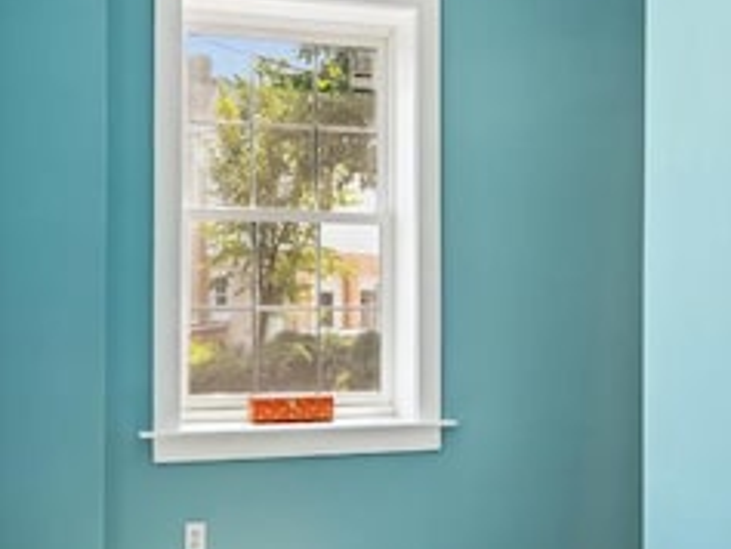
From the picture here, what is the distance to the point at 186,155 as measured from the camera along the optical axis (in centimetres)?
348

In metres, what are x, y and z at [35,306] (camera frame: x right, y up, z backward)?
(-1.00, -0.10, -2.96)

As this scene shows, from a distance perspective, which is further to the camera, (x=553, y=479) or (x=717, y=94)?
(x=553, y=479)

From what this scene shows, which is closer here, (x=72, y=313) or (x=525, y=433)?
(x=72, y=313)

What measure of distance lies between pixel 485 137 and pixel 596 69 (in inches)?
21.4

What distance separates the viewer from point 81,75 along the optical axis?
303cm

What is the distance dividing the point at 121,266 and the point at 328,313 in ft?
2.57

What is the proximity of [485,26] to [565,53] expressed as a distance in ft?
1.12

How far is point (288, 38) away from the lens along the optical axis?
11.9 ft

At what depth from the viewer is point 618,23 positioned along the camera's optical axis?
3870 mm

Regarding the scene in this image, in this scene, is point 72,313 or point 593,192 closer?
point 72,313

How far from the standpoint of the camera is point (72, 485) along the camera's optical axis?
299cm

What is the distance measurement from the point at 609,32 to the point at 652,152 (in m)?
1.07

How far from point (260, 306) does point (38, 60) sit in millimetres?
1118

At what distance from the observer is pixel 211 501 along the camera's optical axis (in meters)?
3.30

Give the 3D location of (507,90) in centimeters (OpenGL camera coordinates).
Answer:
(52, 67, -371)

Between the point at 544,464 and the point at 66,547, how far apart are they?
1.75 metres

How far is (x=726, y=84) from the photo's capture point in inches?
104

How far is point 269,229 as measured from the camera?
3.56 m

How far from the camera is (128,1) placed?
3.29 m

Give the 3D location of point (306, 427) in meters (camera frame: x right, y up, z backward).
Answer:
(-0.21, -0.53, -3.40)
